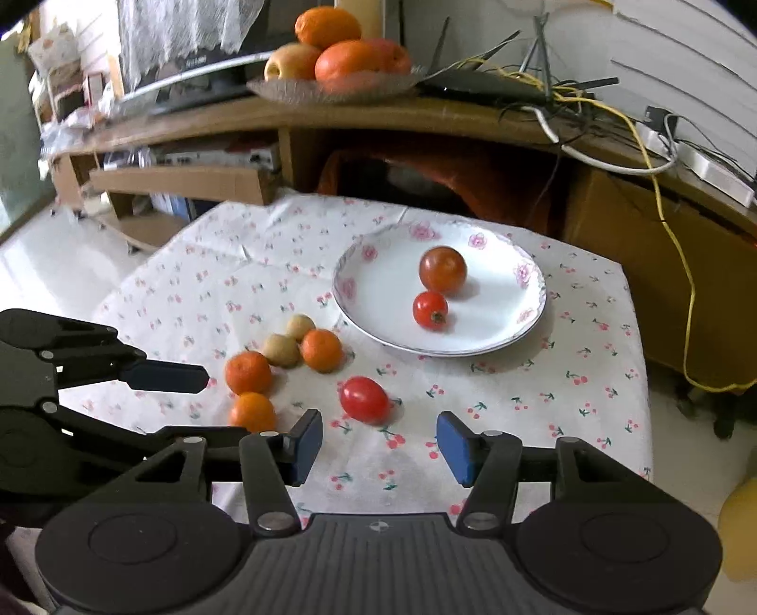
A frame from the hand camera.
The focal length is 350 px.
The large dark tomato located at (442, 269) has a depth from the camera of 29 cm.
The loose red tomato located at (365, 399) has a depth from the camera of 22 cm.
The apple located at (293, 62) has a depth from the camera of 33 cm.
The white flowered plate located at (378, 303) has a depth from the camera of 31 cm.
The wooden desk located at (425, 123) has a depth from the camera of 34 cm.
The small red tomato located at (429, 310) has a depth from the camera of 28 cm.
